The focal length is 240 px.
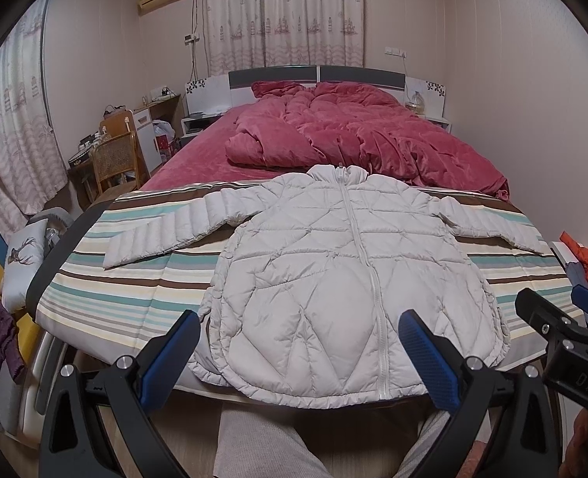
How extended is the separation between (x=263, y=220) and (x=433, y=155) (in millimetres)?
697

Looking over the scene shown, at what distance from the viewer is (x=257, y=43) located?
1877mm

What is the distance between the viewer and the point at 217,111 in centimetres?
230.0

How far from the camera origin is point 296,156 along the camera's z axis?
85.6 centimetres

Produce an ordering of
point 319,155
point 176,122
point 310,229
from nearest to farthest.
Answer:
point 310,229 → point 319,155 → point 176,122

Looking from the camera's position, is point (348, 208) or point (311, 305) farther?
point (348, 208)

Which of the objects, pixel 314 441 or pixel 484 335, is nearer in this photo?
pixel 484 335

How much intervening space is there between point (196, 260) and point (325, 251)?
0.890 ft

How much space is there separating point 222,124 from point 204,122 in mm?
910

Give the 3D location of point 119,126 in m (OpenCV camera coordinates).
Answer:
(-1.617, -1.057, 1.602)

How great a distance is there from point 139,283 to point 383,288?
48.1 centimetres

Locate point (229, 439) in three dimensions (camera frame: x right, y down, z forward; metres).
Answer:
(-0.100, 0.305, 0.260)

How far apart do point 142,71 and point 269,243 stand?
314.1 cm

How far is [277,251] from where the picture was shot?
43.2 cm

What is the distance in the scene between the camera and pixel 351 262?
401 mm

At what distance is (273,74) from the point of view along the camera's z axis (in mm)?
2090

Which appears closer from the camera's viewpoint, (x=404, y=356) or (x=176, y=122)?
(x=404, y=356)

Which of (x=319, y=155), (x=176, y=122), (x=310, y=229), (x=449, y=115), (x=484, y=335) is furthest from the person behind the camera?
(x=176, y=122)

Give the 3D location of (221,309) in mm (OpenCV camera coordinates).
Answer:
(-110, 105, 337)

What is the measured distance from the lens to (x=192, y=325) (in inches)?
3.96

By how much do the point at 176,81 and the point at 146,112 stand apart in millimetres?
740

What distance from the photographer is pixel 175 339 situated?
8.4 centimetres

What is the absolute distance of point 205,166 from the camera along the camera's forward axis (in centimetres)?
101.7
